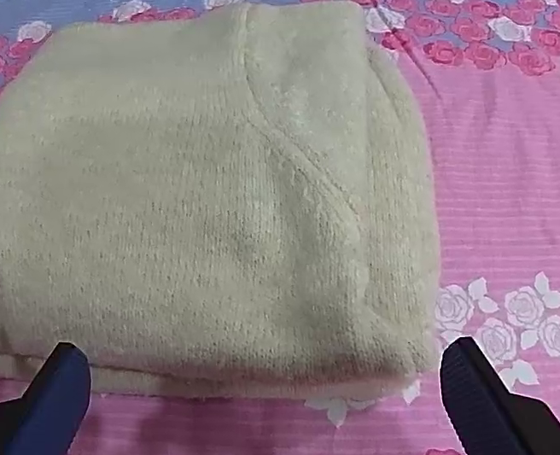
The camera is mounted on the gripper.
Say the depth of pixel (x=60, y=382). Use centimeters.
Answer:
Depth: 10.2 cm.
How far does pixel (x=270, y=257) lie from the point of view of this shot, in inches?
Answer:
8.1 in or so.
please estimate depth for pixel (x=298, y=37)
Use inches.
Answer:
Close to 11.2 in.
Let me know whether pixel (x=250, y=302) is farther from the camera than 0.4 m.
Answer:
no
